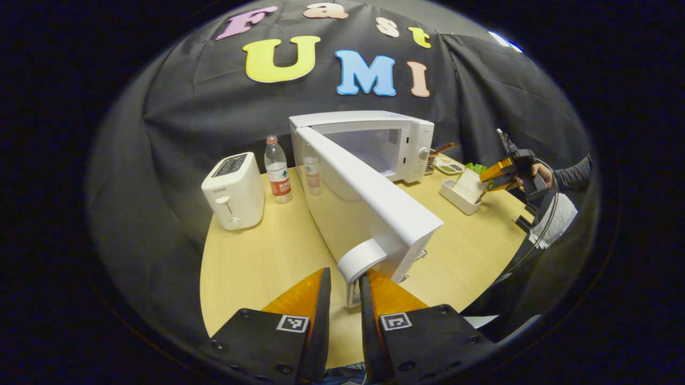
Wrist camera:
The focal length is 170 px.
In camera coordinates, the surface at (475, 254) has a depth of 327 millimeters.
In camera coordinates, the surface at (218, 265) has a depth of 299 millimeters.
In camera coordinates, the surface at (378, 276) has a depth of 119 millimeters.
